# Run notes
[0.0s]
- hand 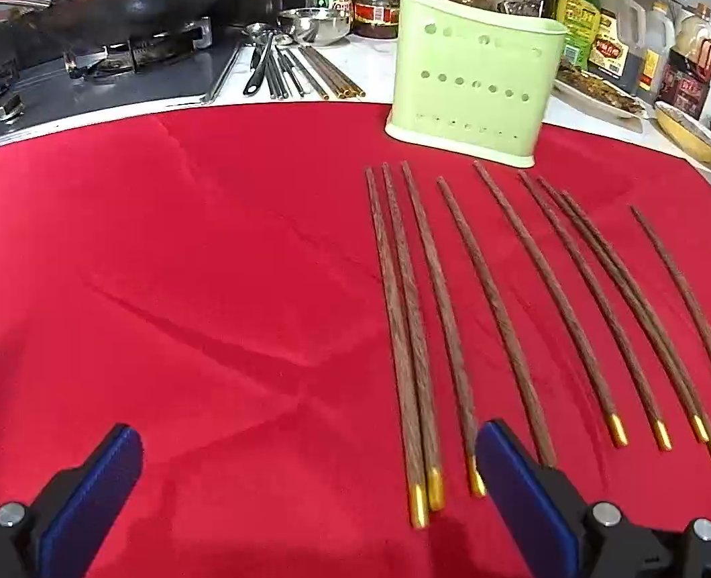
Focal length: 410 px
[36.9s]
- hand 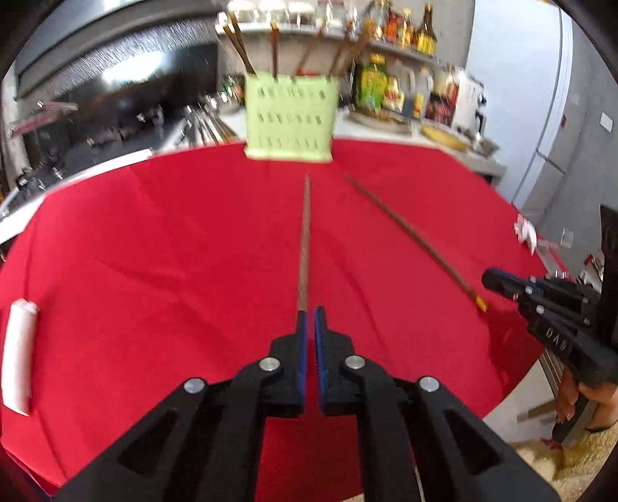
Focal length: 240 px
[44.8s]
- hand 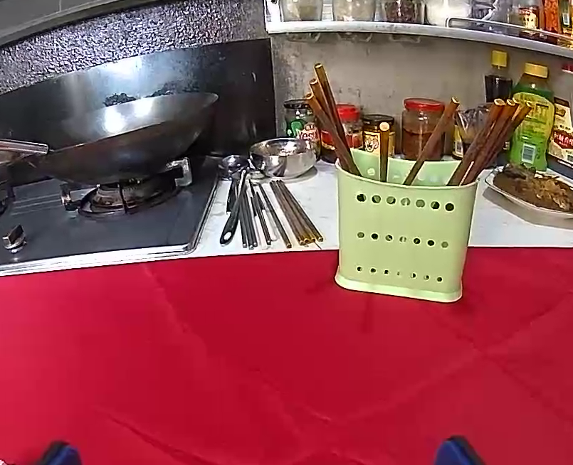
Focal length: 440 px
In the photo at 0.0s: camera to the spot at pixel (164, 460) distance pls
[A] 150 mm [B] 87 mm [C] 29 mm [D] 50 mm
A
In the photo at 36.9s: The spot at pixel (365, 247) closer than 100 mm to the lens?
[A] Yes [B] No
B
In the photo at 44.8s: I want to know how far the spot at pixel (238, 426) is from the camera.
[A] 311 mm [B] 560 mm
A
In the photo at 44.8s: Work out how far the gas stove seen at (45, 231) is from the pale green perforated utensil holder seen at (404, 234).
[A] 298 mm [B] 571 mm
B
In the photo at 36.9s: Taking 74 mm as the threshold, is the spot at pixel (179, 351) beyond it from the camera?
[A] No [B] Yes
B
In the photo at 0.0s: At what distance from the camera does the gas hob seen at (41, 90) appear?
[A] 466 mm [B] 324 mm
A
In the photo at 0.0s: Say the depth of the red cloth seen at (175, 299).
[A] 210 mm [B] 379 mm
A
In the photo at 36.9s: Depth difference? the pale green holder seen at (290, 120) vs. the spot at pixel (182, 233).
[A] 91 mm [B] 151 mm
A
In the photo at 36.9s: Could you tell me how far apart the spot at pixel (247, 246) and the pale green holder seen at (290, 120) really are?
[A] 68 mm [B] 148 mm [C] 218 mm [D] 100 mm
C
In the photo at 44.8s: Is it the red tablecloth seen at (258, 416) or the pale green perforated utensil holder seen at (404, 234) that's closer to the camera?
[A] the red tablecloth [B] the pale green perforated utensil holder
A
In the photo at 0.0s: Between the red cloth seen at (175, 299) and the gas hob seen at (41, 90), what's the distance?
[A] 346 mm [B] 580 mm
B
